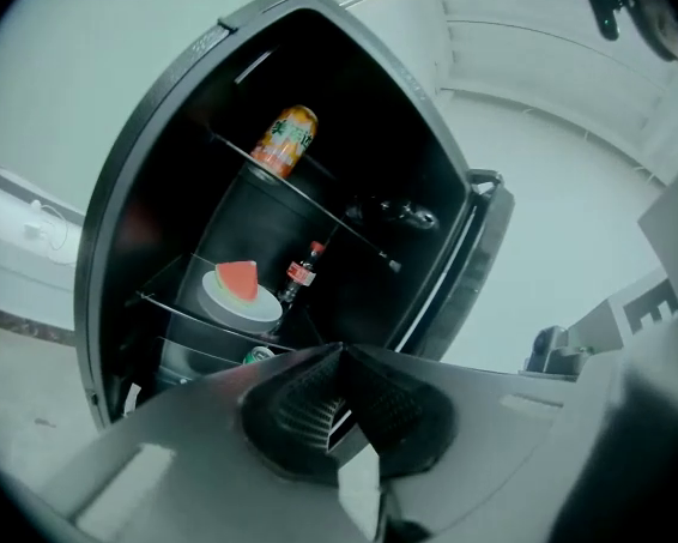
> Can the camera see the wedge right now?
Yes.
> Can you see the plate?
Yes.
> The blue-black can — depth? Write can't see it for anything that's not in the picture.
can't see it
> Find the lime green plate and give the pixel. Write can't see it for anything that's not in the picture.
can't see it
